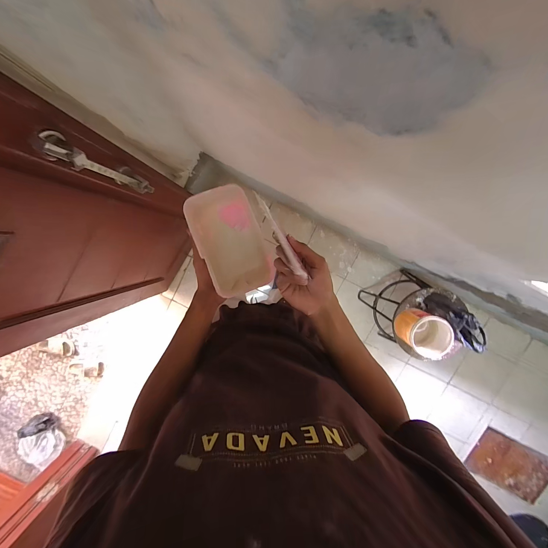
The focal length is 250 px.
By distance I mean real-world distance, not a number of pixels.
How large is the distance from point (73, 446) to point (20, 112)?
6.555ft

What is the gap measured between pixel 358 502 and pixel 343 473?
0.024 meters

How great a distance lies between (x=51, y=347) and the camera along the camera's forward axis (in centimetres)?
159.2

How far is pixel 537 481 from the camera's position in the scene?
1746 mm

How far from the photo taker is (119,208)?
0.813 metres

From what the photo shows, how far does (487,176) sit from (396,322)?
60.4 cm

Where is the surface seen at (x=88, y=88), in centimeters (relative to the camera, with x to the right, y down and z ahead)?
(-43.4, -43.3, 59.0)

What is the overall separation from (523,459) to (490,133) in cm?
223.2

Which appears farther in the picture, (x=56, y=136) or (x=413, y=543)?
(x=56, y=136)

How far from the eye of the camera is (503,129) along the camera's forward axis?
2.029ft

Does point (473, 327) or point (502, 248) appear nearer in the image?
point (502, 248)

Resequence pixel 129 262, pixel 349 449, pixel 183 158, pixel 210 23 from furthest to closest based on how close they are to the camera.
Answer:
pixel 183 158 > pixel 129 262 > pixel 210 23 > pixel 349 449

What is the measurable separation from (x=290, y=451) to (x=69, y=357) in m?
1.952

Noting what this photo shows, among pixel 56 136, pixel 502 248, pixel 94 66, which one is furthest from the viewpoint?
pixel 502 248

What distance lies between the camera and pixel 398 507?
20.3 centimetres

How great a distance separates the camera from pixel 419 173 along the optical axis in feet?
2.969

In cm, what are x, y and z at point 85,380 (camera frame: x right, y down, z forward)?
(-123.5, 69.7, 165.9)

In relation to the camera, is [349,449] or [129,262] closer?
[349,449]

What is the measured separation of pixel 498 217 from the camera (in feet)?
2.394

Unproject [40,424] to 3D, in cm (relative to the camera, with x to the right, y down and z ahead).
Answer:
(-150.7, 97.0, 162.9)

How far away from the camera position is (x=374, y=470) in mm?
235

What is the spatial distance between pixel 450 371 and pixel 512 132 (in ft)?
4.735

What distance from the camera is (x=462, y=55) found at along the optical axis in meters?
0.244
